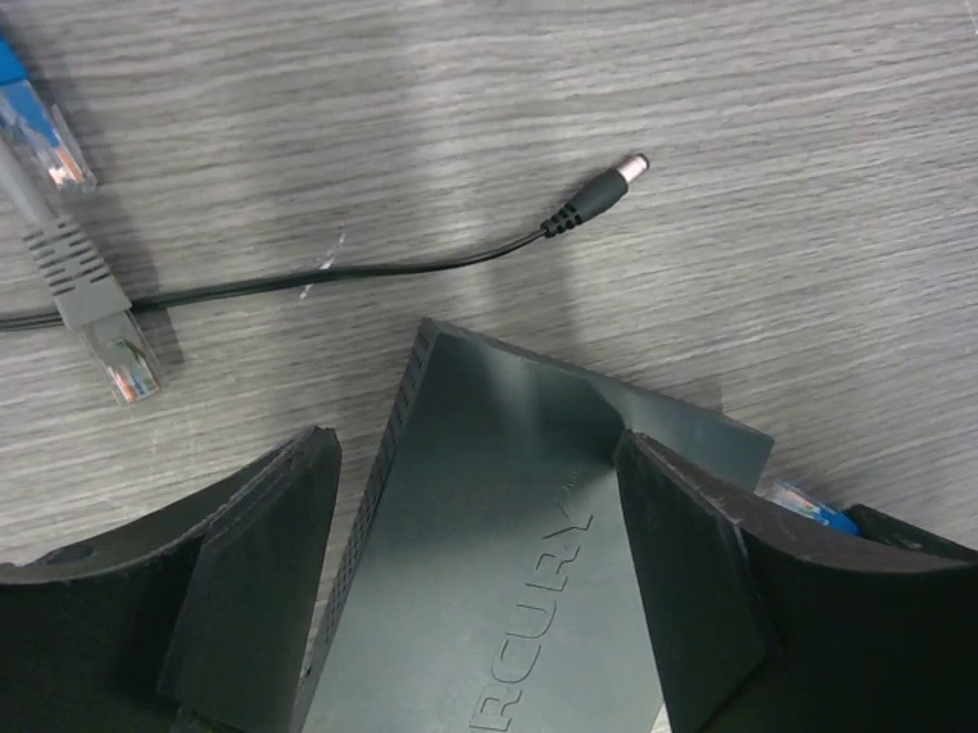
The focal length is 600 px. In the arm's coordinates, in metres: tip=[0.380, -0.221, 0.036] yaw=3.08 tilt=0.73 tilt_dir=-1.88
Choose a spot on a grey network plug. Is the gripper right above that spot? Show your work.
Grey network plug: at (95, 306)
Where the gripper would land: (477, 443)
Error right in the image ≈ -0.083 m
Error up in the image ≈ 0.035 m
Image right, in the arm's axes = (cos(yaw), sin(yaw)) = (cos(3.08), sin(3.08)) = (-0.998, 0.062)
Image up, in the arm's axes = (-sin(yaw), cos(yaw)) = (-0.062, -0.998)
Move = error right · image right + error up · image up = -0.083 · (-0.998, 0.062) + 0.035 · (-0.062, -0.998) = (0.081, -0.040) m
Target = tip + move = (0.380, -0.221) + (0.081, -0.040) = (0.461, -0.261) m
Length of the move = √(0.081² + (-0.040)²) = 0.090 m
Lined up (within 0.02 m)? 0.090 ≥ 0.02, so no
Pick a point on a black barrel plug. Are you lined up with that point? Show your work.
Black barrel plug: at (619, 180)
Where the gripper would land: (477, 443)
Error right in the image ≈ 0.040 m
Error up in the image ≈ 0.066 m
Image right, in the arm's axes = (cos(yaw), sin(yaw)) = (cos(3.08), sin(3.08)) = (-0.998, 0.062)
Image up, in the arm's axes = (-sin(yaw), cos(yaw)) = (-0.062, -0.998)
Move = error right · image right + error up · image up = 0.040 · (-0.998, 0.062) + 0.066 · (-0.062, -0.998) = (-0.044, -0.063) m
Target = tip + move = (0.380, -0.221) + (-0.044, -0.063) = (0.336, -0.284) m
Length of the move = √((-0.044)² + (-0.063)²) = 0.077 m
Lined up (within 0.02 m)? 0.077 ≥ 0.02, so no
